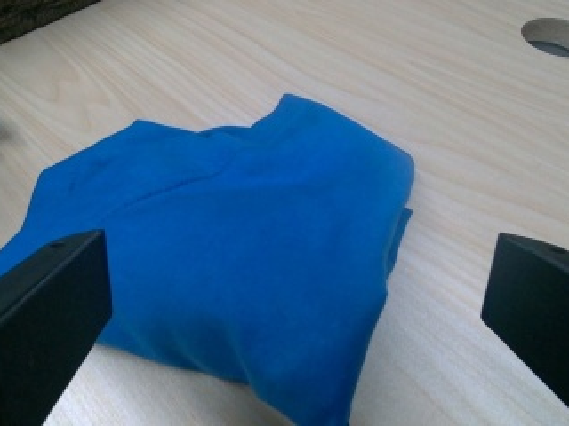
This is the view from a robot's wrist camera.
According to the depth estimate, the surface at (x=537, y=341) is 78 millimeters from the camera.
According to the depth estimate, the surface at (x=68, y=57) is 266 millimeters from the camera.
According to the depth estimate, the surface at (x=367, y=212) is 140 millimeters from the camera.
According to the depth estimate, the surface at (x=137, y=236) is 132 millimeters from the camera.
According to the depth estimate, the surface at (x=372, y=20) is 295 millimeters from the camera.
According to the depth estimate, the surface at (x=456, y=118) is 234 millimeters from the camera.
